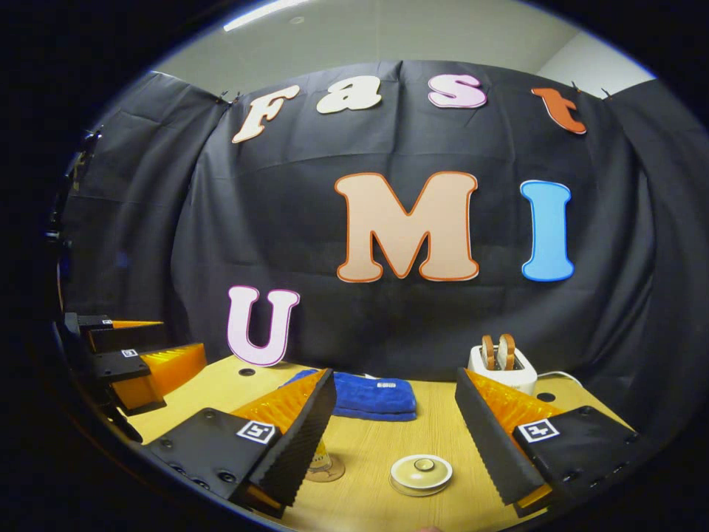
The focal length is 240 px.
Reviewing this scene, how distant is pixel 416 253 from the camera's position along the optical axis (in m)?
0.587

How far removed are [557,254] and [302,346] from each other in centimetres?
82.6

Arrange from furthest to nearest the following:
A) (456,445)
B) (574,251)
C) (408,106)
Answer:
(408,106)
(574,251)
(456,445)

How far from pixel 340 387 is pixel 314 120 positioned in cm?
95.7

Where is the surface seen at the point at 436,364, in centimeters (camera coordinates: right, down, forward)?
(22.0, 31.8, 58.6)

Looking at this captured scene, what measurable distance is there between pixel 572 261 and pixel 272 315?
2.932ft

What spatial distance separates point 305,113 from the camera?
712 mm

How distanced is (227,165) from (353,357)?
865 mm

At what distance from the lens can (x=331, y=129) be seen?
67.1cm

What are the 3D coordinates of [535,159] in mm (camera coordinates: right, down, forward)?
(508, -371, 475)

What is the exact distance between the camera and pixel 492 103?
52.1 centimetres

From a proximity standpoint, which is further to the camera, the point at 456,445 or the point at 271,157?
the point at 271,157

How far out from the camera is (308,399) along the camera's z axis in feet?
0.314

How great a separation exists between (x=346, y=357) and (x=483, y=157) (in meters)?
0.784

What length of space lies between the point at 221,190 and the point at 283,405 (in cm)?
82.9

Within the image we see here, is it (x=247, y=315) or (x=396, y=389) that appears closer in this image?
(x=396, y=389)

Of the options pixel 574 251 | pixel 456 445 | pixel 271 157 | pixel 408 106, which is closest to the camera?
pixel 456 445

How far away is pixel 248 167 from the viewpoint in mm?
754

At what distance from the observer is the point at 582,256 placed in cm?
41.4

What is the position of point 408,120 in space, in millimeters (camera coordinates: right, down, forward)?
(142, -529, 607)

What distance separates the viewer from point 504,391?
8.4cm

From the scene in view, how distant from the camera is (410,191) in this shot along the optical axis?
0.590 meters
